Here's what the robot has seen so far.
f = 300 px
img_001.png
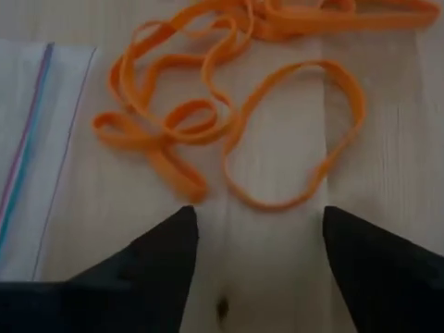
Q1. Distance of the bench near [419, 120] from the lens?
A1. 0.117 m.

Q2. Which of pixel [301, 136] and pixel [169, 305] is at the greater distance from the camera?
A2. Pixel [301, 136].

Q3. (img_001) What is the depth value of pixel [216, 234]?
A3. 0.107 m.

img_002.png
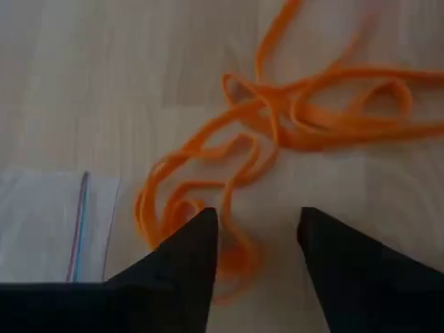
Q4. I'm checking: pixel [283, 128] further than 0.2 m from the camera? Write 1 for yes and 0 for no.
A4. 0

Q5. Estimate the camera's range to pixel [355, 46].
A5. 0.107 m.

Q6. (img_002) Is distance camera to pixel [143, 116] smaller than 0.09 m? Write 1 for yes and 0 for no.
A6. 0

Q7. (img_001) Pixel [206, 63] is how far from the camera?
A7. 0.124 m.

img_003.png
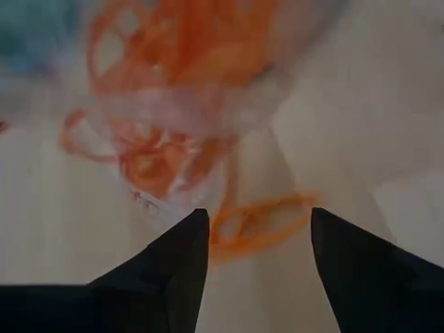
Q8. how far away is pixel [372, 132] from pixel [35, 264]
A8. 0.284 m.

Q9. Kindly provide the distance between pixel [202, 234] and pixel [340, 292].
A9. 0.042 m.

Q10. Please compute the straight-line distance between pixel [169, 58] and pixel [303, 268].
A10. 0.211 m.

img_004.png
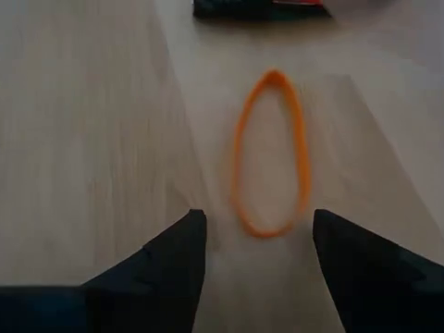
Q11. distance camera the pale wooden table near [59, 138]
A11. 0.114 m.

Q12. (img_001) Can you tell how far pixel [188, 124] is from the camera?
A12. 0.119 m.

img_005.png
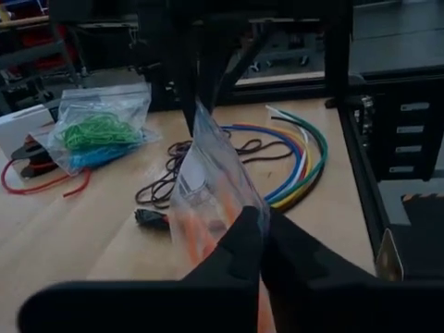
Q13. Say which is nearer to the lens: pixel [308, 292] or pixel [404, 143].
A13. Pixel [308, 292].

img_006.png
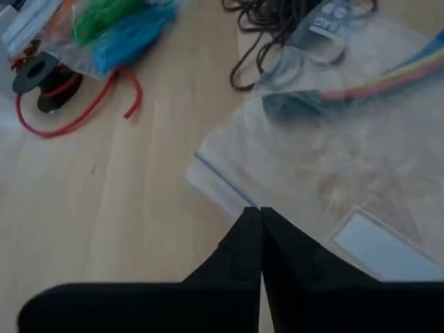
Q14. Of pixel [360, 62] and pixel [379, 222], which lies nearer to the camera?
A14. Pixel [379, 222].

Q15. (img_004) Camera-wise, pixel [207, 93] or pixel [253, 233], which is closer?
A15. Pixel [253, 233].

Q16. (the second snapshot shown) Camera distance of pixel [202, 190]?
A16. 0.115 m.

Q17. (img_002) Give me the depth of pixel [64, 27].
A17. 0.158 m.

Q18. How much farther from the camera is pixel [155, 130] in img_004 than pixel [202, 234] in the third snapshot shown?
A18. 0.028 m.

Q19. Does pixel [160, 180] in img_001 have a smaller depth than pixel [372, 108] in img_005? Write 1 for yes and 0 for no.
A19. 1

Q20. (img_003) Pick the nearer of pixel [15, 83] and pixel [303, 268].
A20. Pixel [303, 268].

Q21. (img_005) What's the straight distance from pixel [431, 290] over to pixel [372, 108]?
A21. 0.584 m.

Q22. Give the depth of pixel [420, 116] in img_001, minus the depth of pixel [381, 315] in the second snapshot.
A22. 0.059 m.

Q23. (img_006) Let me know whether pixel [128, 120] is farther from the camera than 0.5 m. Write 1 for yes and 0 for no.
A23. 0

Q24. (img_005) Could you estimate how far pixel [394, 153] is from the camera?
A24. 0.585 m.

